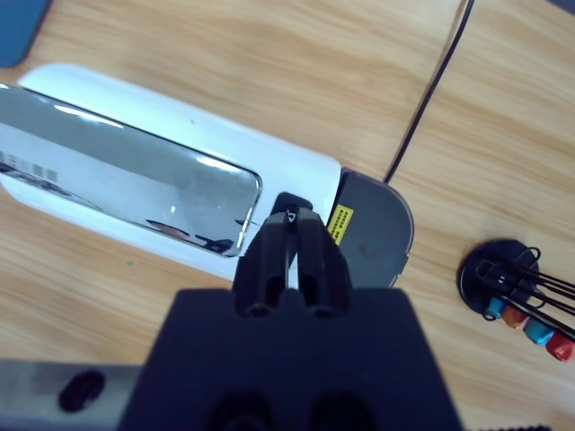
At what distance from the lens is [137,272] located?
14.91 inches

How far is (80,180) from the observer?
0.142 metres

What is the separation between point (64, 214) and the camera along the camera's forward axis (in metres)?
0.158

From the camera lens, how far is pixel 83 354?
1.313 feet

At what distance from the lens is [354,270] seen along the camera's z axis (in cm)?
20.0

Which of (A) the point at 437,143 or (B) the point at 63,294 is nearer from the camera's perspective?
(A) the point at 437,143

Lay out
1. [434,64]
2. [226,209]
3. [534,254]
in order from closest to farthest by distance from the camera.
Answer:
[226,209]
[434,64]
[534,254]

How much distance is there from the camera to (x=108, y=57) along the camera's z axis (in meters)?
0.338

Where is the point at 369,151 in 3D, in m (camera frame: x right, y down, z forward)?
(0.099, -0.100, 0.349)

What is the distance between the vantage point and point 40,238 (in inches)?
14.72

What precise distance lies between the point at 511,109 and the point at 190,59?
16.37 inches

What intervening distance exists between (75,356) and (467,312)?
59.0 cm

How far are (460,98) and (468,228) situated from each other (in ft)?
0.557

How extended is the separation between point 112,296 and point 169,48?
34.8cm

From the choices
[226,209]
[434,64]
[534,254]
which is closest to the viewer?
[226,209]

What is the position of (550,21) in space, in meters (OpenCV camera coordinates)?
(0.330, -0.267, 0.320)

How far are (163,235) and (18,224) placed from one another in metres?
0.393

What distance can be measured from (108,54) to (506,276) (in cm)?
59.7

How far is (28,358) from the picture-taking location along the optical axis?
404 millimetres

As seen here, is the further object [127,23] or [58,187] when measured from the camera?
[127,23]

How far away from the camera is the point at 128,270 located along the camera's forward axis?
0.379 m

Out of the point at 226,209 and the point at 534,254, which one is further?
the point at 534,254

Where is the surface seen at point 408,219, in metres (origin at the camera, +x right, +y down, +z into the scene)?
(0.083, -0.006, 0.194)
